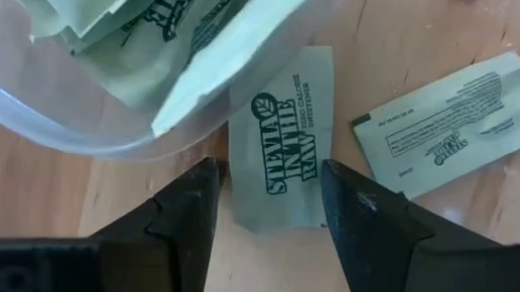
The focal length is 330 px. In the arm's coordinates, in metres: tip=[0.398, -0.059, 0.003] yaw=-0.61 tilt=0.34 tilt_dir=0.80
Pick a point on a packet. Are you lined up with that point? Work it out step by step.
Packet: at (285, 141)
Spot straight below the gripper: (275, 176)
Offset right in the image ≈ 0.003 m
Offset up in the image ≈ 0.012 m
Image right, in the arm's axes = (cos(yaw), sin(yaw)) = (cos(-0.61), sin(-0.61)) = (0.820, -0.573)
Image up, in the arm's axes = (-sin(yaw), cos(yaw)) = (0.573, 0.820)
Move = offset right × image right + offset up × image up = 0.003 × (0.820, -0.573) + 0.012 × (0.573, 0.820) = (0.009, 0.008) m
Goal = tip + move = (0.398, -0.059) + (0.009, 0.008) = (0.407, -0.051) m
Length of the move = √(0.009² + 0.008²) = 0.012 m
Lined up (within 0.02 m)? 0.012 < 0.02, so yes
